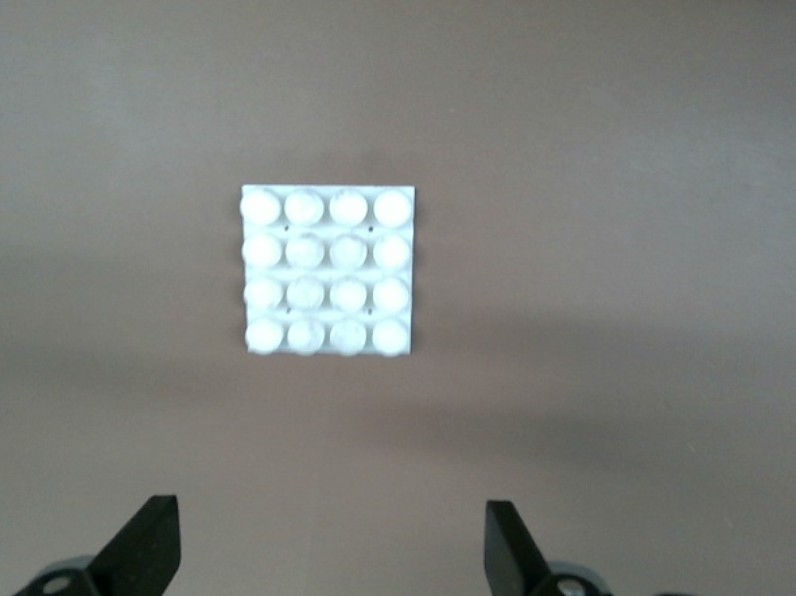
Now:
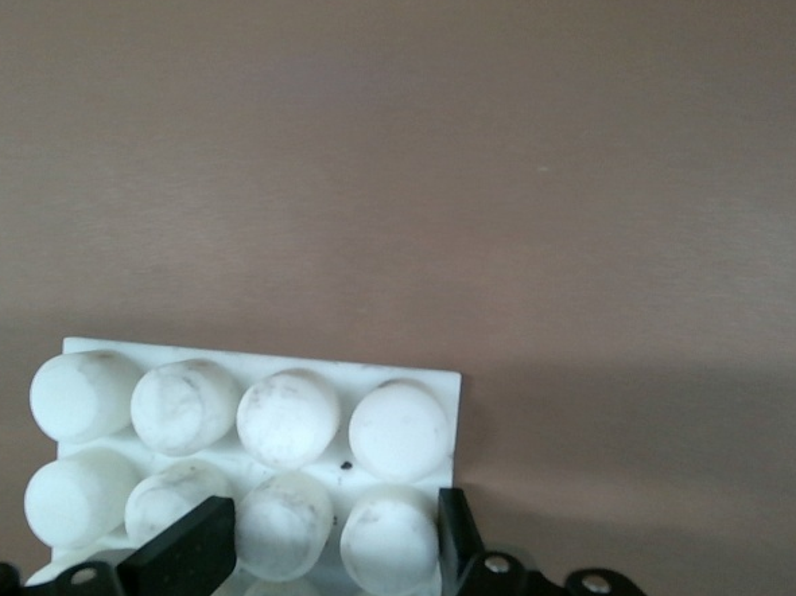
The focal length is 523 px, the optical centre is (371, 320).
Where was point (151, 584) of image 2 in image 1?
on the gripper
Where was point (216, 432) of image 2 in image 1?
[321, 212]
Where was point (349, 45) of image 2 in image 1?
[377, 49]
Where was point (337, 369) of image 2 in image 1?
[367, 190]
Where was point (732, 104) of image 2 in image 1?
[528, 89]
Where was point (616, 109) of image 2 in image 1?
[484, 87]
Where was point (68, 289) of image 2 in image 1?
[245, 152]
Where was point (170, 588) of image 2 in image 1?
on the gripper
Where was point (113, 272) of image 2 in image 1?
[267, 145]
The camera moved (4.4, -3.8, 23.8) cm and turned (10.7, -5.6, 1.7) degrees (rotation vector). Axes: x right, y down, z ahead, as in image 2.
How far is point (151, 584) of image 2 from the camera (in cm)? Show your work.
Same point in image 1: it moves with the camera, so can't triangulate
Depth by eye ≈ 10.8 cm
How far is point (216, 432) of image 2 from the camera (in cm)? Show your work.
Same point in image 1: (321, 212)
Lens distortion: small
With the camera's turn undone = (321, 212) rotated by (-10.7, 5.6, -1.7) degrees = (371, 312)
Parallax in x = 371 − 216 = 155 px
Pixels from centre = 371 − 371 = 0 px
Depth = (focal length × move right − pixels from centre × move ahead) ÷ parallax = (523 × 4.4 − 0 × 23.8) ÷ 155 = (2301.2 − 0) ÷ 155 = 2301.2 ÷ 155 = 14.8 cm
